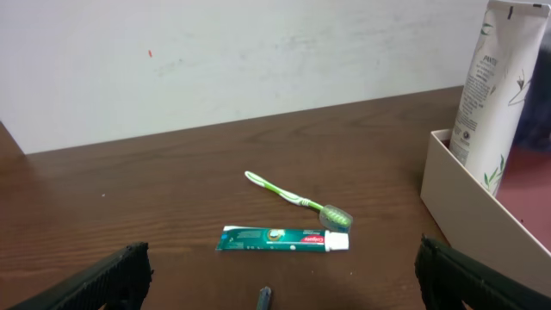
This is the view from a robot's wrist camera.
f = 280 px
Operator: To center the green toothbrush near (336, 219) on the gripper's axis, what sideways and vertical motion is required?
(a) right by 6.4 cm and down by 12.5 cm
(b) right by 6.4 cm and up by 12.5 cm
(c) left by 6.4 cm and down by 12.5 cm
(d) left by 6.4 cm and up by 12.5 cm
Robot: a
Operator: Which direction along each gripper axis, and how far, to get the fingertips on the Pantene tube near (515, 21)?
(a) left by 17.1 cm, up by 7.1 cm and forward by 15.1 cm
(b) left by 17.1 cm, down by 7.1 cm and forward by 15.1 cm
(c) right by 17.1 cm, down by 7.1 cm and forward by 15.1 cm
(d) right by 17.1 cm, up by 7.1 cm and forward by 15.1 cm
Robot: d
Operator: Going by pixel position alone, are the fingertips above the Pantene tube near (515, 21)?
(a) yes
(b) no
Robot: b
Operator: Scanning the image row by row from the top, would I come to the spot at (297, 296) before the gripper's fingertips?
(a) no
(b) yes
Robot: a
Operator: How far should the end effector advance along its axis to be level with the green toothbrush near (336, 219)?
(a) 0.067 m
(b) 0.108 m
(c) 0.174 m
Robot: c
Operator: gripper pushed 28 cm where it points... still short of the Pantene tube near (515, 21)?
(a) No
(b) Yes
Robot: a
